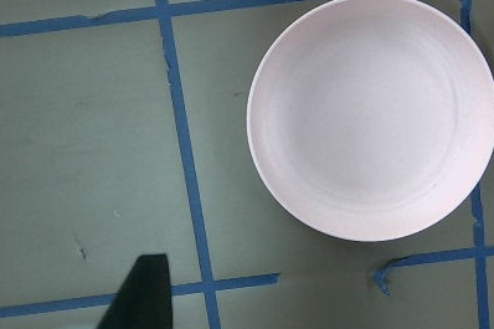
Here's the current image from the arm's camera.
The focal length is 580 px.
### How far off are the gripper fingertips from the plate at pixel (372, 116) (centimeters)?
Approximately 32.7 cm

